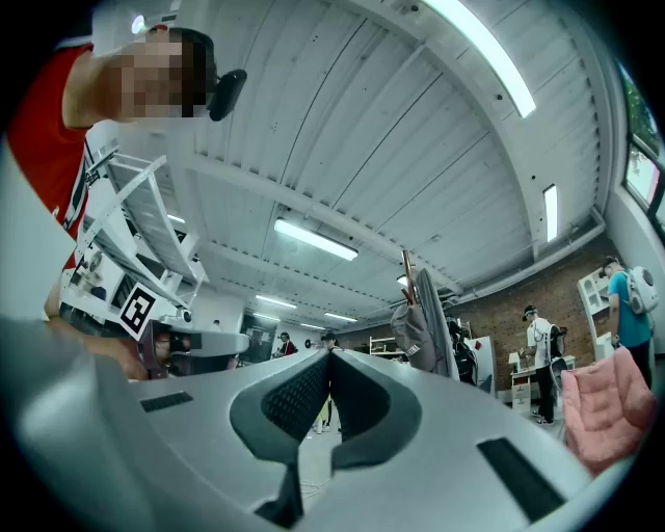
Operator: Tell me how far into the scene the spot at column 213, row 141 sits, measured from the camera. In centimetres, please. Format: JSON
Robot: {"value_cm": 124.0}
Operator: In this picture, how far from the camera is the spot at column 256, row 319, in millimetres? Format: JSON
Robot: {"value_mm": 4734}
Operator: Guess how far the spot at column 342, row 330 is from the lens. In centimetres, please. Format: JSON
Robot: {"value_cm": 510.0}
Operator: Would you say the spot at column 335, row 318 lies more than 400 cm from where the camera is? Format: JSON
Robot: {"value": true}
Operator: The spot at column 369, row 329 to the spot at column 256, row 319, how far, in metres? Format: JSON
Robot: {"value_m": 3.735}
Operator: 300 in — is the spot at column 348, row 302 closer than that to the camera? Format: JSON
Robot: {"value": true}
